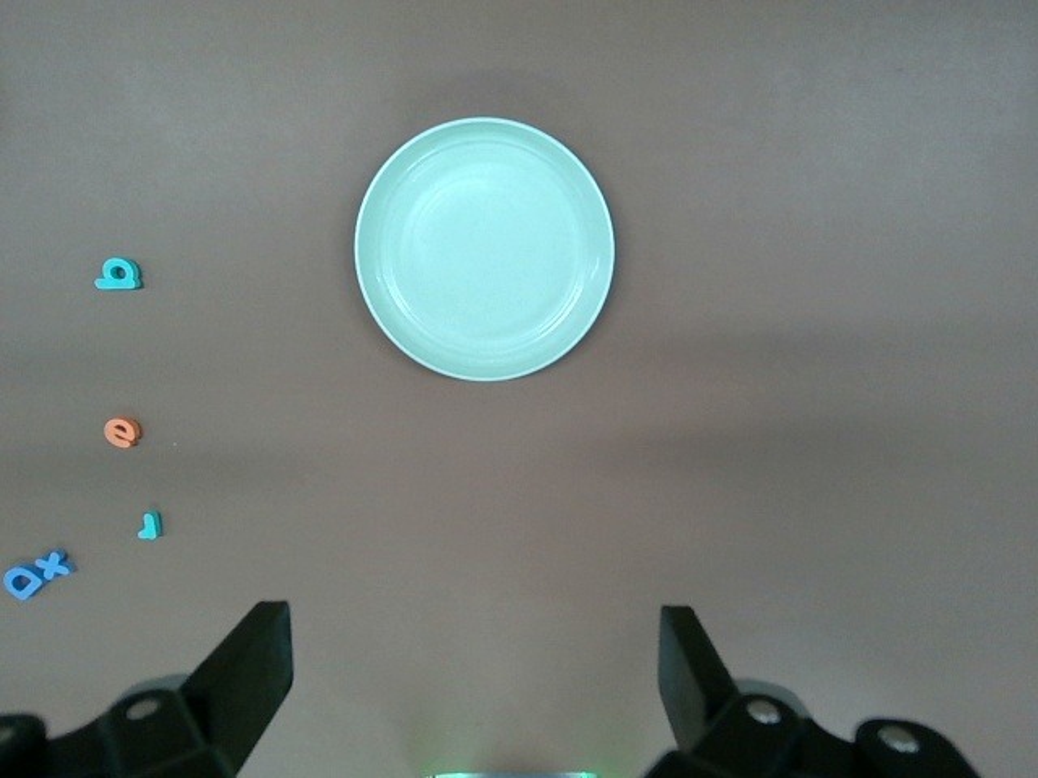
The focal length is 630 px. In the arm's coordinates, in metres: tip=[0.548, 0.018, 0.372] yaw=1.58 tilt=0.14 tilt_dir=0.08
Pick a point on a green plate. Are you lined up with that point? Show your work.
Green plate: pixel (485, 248)
Going straight down, the gripper lands at: (500, 351)
Gap right in the picture: about -0.011 m
Gap up in the picture: about 0.082 m
Picture right, in the arm's axes = (cos(yaw), sin(yaw)) = (cos(1.58), sin(1.58)) = (-0.009, 1.000)
Picture up, in the arm's axes = (-sin(yaw), cos(yaw)) = (-1.000, -0.009)
Move = gap right * picture right + gap up * picture up = -0.011 * (-0.009, 1.000) + 0.082 * (-1.000, -0.009) = (-0.082, -0.012) m
Goal = tip + move = (0.548, 0.018) + (-0.082, -0.012) = (0.466, 0.006) m
Length of the move = sqrt((-0.082)^2 + (-0.012)^2) = 0.083 m
Lined up (within 0.02 m)? 0.083 >= 0.02, so no
